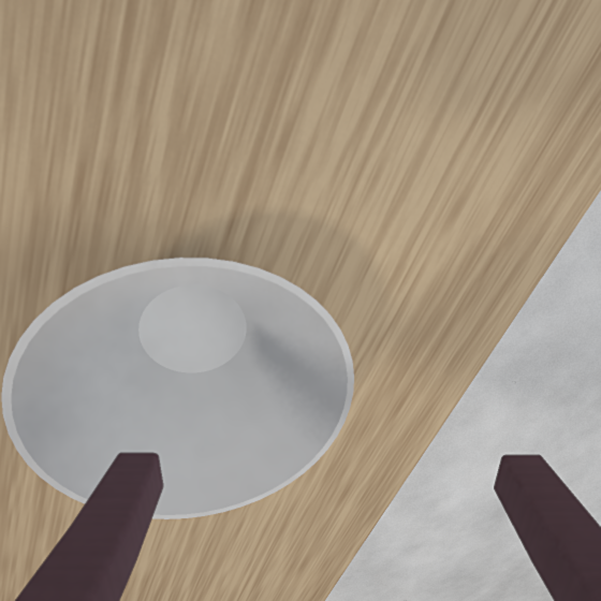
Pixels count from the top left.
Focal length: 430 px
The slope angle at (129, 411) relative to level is 57 degrees.
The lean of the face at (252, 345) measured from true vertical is 33 degrees.
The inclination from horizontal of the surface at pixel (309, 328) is 59 degrees.
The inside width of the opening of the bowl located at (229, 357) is 9.6 cm.
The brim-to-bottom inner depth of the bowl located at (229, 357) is 4.4 cm.
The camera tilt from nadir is 32 degrees.
